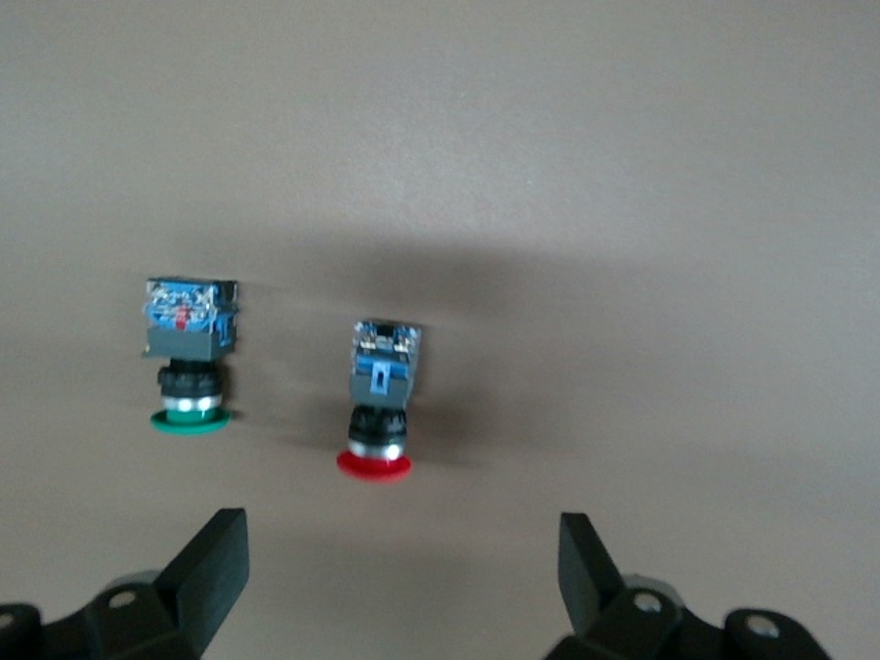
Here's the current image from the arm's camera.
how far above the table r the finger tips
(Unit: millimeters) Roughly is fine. I'd estimate 131 mm.
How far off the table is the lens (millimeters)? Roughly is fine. It's 279 mm up.
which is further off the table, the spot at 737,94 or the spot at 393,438 It's the spot at 393,438.
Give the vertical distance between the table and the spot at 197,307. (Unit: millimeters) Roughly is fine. It's 28 mm up.
